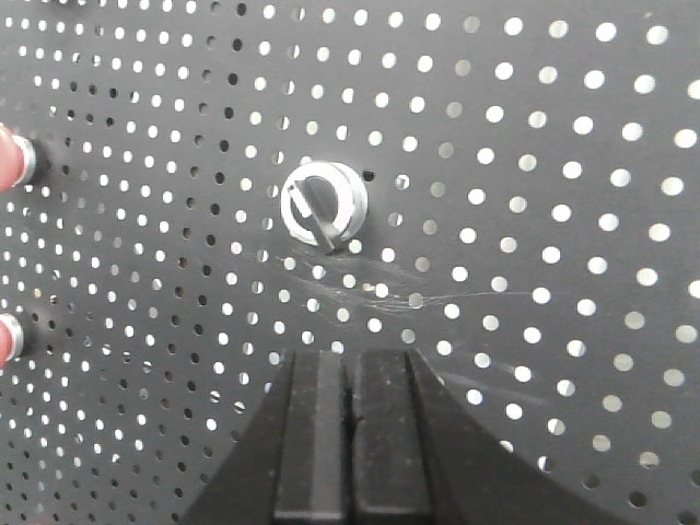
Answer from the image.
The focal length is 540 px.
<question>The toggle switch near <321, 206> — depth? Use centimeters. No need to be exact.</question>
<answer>Its depth is about 24 cm.</answer>
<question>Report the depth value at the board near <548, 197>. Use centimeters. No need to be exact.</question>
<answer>Close to 21 cm.</answer>
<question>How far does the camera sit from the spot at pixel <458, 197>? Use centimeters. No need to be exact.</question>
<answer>23 cm, roughly.</answer>
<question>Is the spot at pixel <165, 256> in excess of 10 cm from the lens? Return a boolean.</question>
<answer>True</answer>
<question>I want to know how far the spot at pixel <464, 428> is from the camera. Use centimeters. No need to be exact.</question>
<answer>It's 8 cm away.</answer>
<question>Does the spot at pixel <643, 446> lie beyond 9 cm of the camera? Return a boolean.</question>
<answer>True</answer>
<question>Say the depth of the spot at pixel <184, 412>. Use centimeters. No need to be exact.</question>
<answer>It's 30 cm away.</answer>
